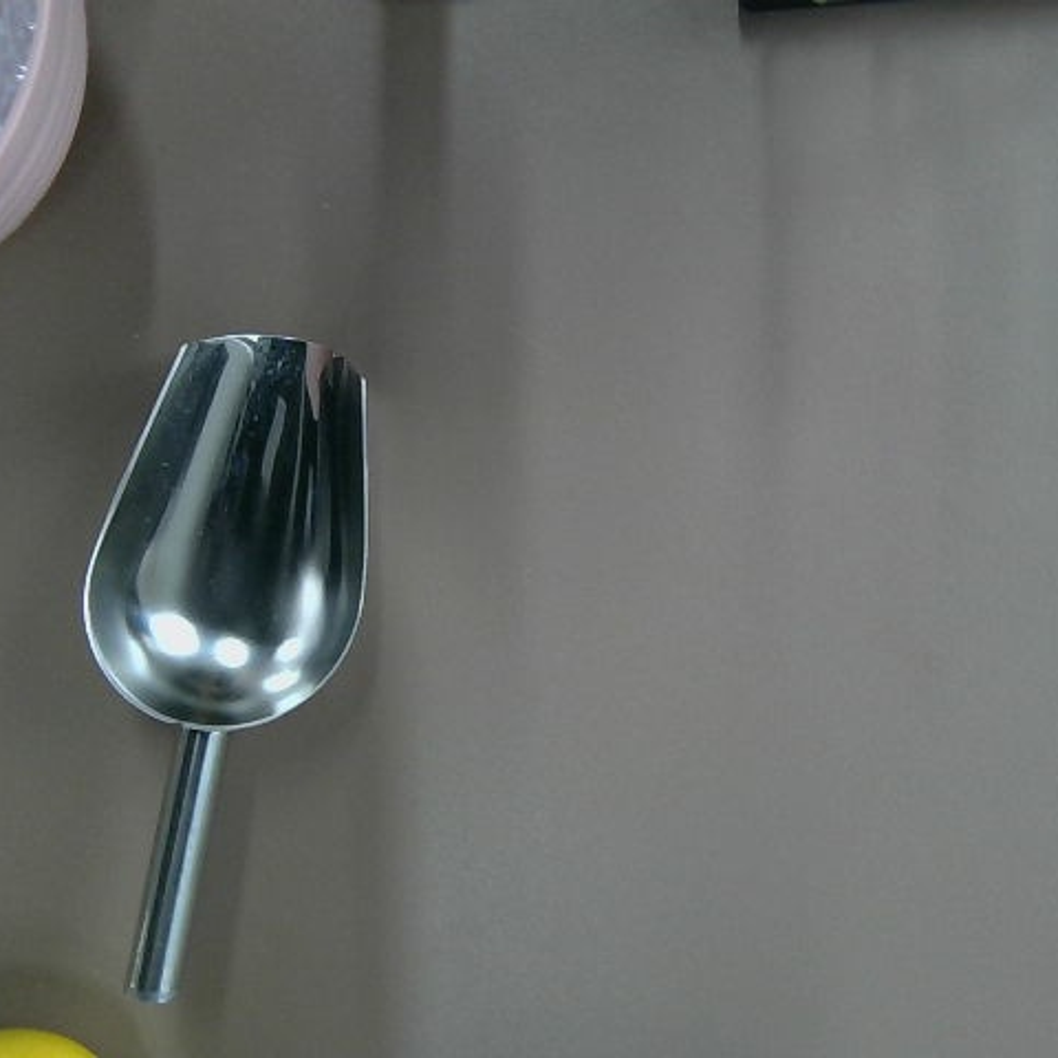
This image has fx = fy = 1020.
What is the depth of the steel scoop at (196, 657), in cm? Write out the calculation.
Actual size ≈ 8.3 cm
Opposite edges: (85, 612), (305, 702)
Size in pixels = sqrt((305 - 85)^2 + (702 - 612)^2) = 238 px
Distance from the camera = focal length * actual size / size in pixels = 1020 * 8.3 / 238 = 35.6 cm
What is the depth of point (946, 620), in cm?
40.2
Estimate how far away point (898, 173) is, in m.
0.40
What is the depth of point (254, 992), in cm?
40.6
